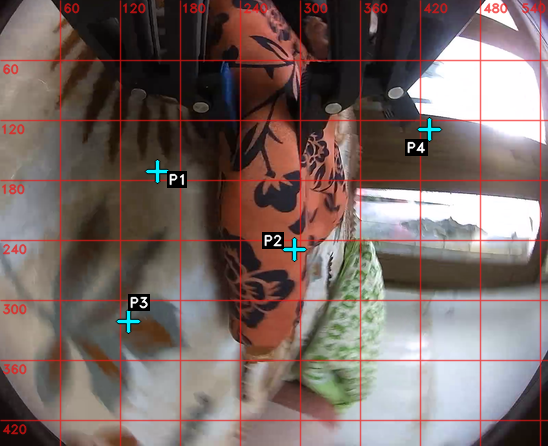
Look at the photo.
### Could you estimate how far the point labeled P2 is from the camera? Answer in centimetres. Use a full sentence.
The range from the camera to the point labeled P2 is 11.6 cm.

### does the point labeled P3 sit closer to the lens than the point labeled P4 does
Yes

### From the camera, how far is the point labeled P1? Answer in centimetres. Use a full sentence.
Along the camera's viewing axis, the point labeled P1 is 11.5 cm out.

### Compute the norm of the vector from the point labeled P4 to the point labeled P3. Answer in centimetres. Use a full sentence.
The real-world distance between the point labeled P4 and the point labeled P3 is approximately 120.3 cm.

